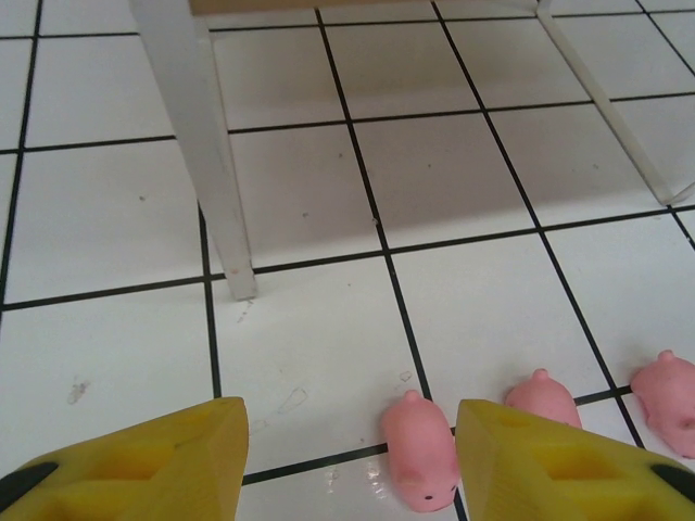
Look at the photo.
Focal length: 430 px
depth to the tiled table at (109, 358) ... 20.5 centimeters
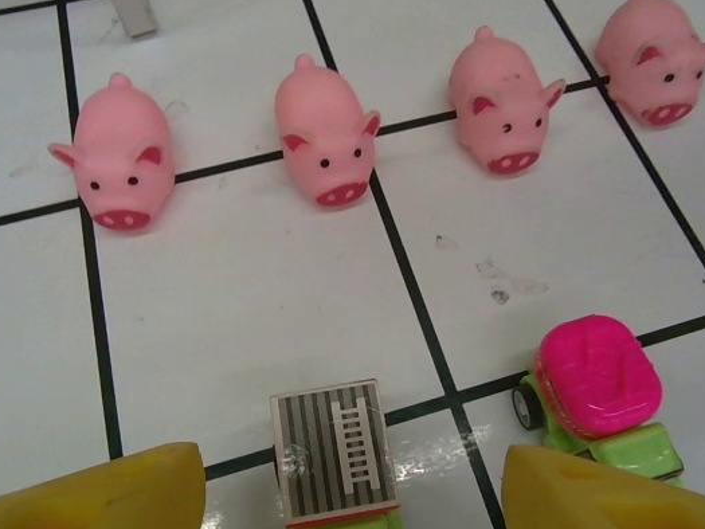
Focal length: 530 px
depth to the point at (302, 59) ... 18.1 centimeters
